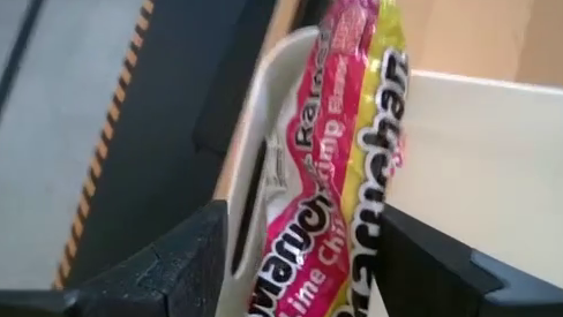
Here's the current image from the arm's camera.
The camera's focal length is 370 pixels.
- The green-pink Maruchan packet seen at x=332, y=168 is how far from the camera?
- about 0.103 metres
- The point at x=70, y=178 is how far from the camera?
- about 1.188 metres
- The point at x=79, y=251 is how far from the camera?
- about 1.134 metres
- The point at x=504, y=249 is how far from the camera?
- about 0.184 metres
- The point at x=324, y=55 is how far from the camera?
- about 0.109 metres
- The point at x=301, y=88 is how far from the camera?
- about 0.113 metres
